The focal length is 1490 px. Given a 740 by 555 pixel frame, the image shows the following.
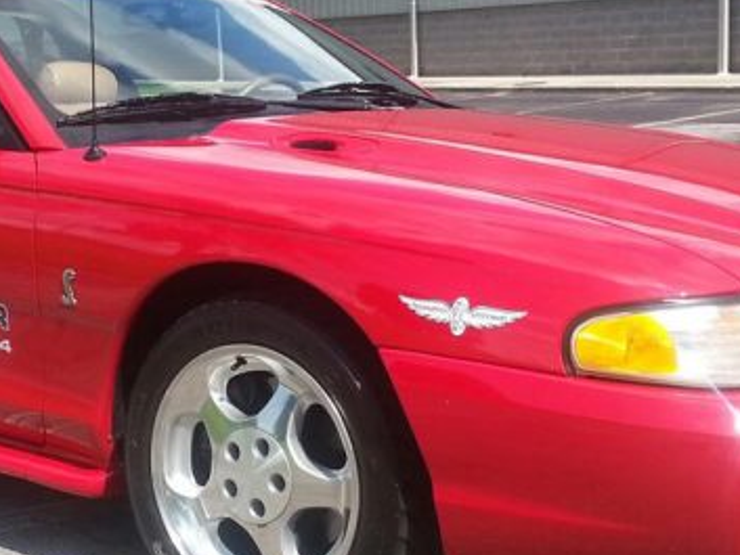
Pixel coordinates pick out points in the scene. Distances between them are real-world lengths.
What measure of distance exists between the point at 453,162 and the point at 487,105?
1941cm

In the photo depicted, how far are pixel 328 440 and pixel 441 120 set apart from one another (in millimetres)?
1193

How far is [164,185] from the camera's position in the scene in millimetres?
3288

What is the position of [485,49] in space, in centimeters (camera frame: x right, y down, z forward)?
(229, -458, 3032)

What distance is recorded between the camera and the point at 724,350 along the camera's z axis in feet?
8.76

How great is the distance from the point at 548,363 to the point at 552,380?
1.2 inches

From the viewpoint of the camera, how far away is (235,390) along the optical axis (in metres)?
3.25

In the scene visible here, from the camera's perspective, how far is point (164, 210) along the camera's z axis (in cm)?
325

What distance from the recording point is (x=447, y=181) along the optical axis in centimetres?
312

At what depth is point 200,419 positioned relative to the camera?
328cm

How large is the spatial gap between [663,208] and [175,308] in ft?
3.58

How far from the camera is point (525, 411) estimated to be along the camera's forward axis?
2737 mm

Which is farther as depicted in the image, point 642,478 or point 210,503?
point 210,503

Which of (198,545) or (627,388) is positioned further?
(198,545)

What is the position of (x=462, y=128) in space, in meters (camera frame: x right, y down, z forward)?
(0.23, -0.38, 3.85)

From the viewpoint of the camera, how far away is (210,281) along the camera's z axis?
3256mm

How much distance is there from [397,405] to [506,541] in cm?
35

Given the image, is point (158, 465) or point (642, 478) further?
point (158, 465)

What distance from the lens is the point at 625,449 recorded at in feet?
8.73

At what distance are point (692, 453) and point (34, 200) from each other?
5.49 ft

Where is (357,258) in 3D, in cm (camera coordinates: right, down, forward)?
(-3, -4, 294)
